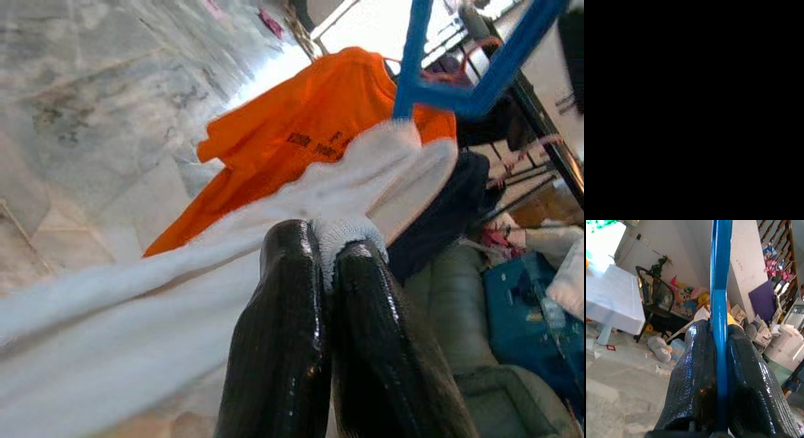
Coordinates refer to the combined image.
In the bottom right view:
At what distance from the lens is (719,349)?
0.077 metres

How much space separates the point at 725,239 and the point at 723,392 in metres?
0.067

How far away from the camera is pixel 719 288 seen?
92 millimetres

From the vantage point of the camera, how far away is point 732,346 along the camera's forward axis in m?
0.073

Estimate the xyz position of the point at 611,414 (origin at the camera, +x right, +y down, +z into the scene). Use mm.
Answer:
(-488, 499, 1090)

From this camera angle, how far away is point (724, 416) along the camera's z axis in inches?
2.60

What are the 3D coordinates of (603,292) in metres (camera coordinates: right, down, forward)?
(-0.260, -0.103, 0.526)

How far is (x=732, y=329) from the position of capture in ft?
0.278

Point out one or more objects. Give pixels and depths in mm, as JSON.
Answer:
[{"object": "blue bar", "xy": [719, 274], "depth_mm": 89}]

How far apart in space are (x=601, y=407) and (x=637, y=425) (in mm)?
240

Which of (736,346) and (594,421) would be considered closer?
(736,346)

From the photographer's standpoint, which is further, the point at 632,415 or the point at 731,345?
the point at 632,415

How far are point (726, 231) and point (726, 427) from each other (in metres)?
0.082

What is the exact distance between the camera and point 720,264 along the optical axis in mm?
87

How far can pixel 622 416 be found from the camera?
1114 mm

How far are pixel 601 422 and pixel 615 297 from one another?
2.663 ft

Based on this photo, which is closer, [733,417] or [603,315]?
[733,417]

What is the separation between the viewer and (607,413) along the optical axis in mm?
1080
